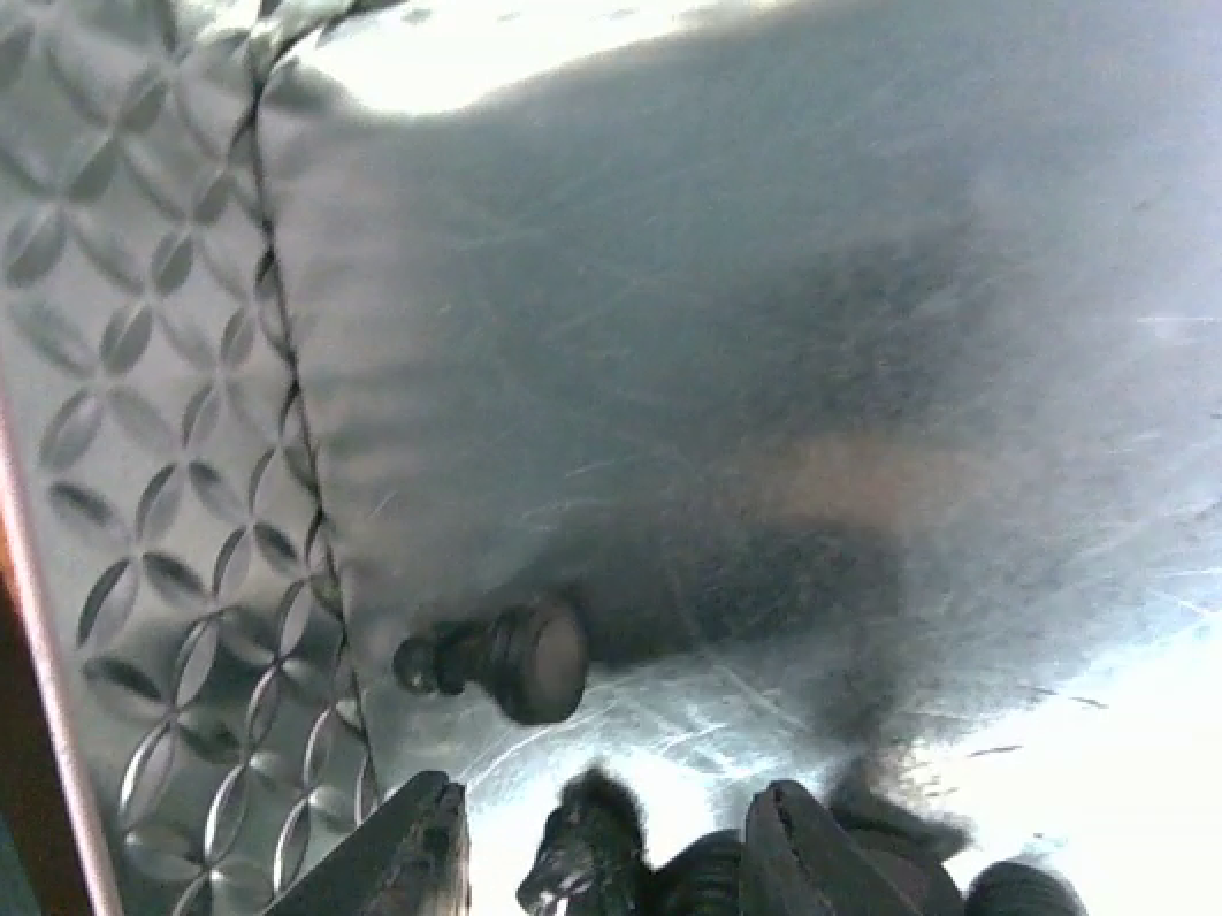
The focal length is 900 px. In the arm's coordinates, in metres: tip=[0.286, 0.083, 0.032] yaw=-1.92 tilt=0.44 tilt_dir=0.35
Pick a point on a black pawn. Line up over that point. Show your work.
Black pawn: at (523, 654)
Spot straight below the gripper: (660, 742)
Error right in the picture ≈ -0.014 m
Error up in the picture ≈ 0.013 m
Picture right, in the arm's axes = (cos(yaw), sin(yaw)) = (cos(-1.92), sin(-1.92)) = (-0.342, -0.940)
Picture up, in the arm's axes = (-sin(yaw), cos(yaw)) = (0.940, -0.342)
Move = error right · picture right + error up · picture up = -0.014 · (-0.342, -0.940) + 0.013 · (0.940, -0.342) = (0.017, 0.009) m
Target = tip + move = (0.286, 0.083) + (0.017, 0.009) = (0.303, 0.092) m
Length of the move = √(0.017² + 0.009²) = 0.019 m
Lined up to begin with (within 0.02 m)? 0.019 < 0.02, so yes
